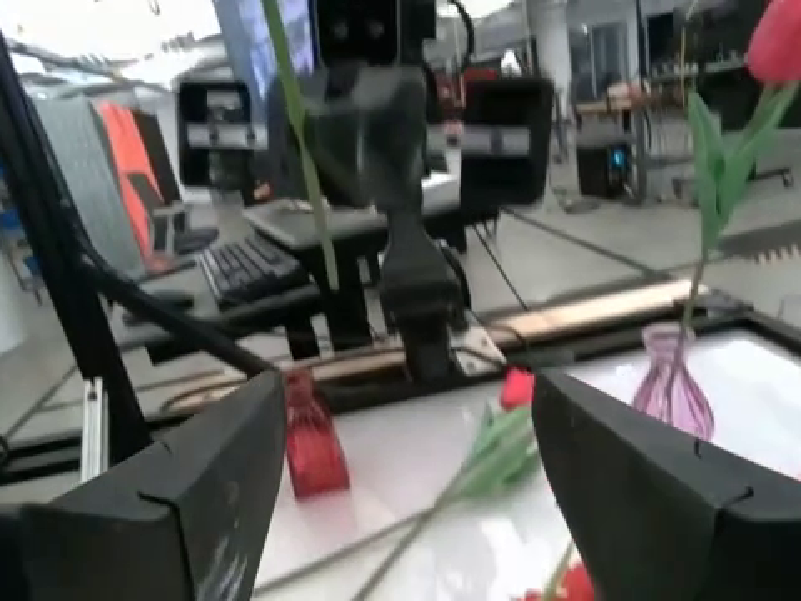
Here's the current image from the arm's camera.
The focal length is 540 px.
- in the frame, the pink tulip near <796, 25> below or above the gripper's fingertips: above
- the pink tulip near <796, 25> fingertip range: 0.31 meters
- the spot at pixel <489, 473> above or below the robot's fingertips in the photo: below
